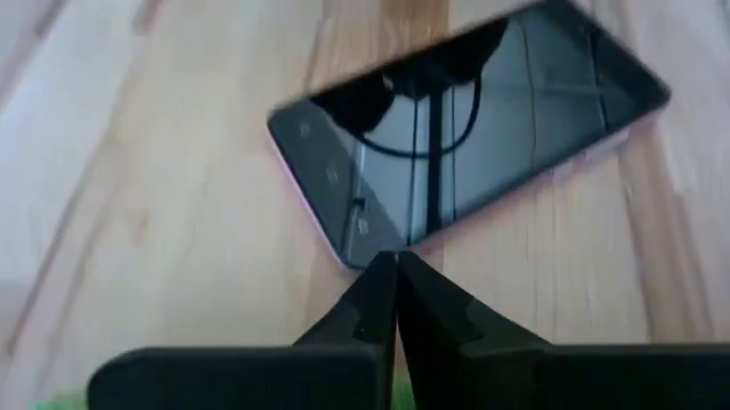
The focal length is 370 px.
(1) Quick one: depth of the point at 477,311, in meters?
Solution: 0.069 meters, roughly.
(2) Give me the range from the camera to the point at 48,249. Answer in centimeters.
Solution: About 12.5 centimeters.
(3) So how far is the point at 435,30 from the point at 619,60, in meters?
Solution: They're about 0.079 meters apart.
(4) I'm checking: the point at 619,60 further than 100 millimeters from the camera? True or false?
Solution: true
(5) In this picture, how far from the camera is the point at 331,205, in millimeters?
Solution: Close to 127 millimeters.
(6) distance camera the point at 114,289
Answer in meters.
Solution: 0.120 meters.
